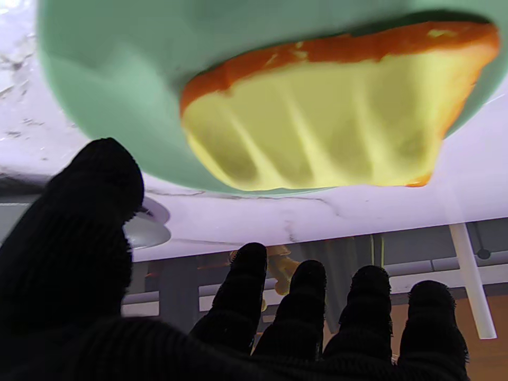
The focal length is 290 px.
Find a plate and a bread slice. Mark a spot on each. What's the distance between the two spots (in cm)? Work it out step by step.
Plate: at (126, 48), depth ≈ 10.6 cm
Bread slice: at (328, 111), depth ≈ 12.9 cm
Gap in the image plane ≈ 7.9 cm
Depth gap = 12.9 - 10.6 = 2.3 cm
Distance = √(gap in the image plane² + depth gap²) = √(7.9² + 2.3²) = 8.2 cm
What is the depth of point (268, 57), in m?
0.113
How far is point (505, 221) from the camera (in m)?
0.440
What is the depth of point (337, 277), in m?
0.479
